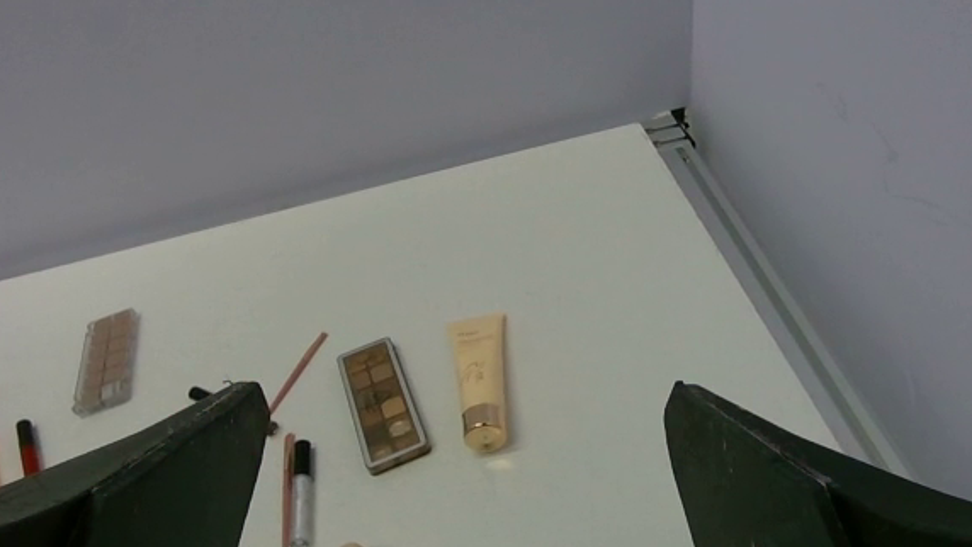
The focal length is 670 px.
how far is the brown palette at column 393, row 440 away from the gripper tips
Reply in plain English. The gap between the jaw tips and the brown palette at column 393, row 440 is about 15.5 inches.
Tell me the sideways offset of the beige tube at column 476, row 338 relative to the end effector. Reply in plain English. Measured sideways from the fingers, the position of the beige tube at column 476, row 338 is 0.4 inches right.
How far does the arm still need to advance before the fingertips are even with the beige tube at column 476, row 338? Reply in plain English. Projected onto the approach axis, the distance from the fingertips to the beige tube at column 476, row 338 comes to 10.8 inches.
